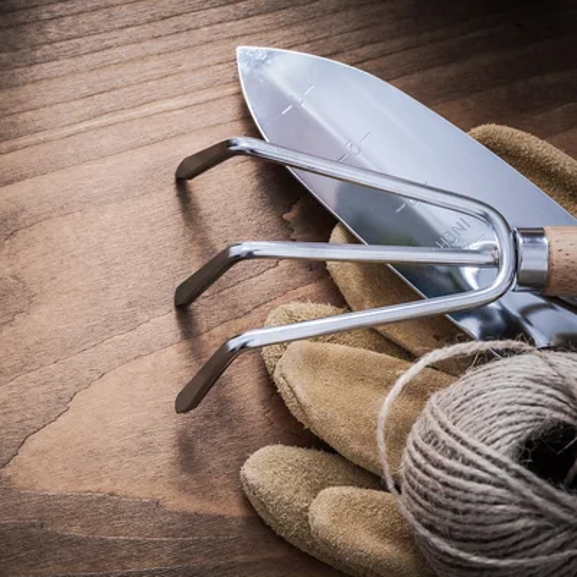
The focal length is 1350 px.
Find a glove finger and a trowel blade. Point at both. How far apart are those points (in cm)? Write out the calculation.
Glove finger: at (352, 397), depth: about 45.3 cm
Trowel blade: at (406, 153), depth: about 48.3 cm
Difference in the image plane: about 8.8 cm
Depth difference = 48.3 - 45.3 = 3.0 cm
Straight-line distance = sqrt(difference in the image plane^2 + depth difference^2) = sqrt(8.8^2 + 3.0^2) = 9.3 cm
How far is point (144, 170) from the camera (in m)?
0.485
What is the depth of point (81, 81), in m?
0.493
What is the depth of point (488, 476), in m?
0.403
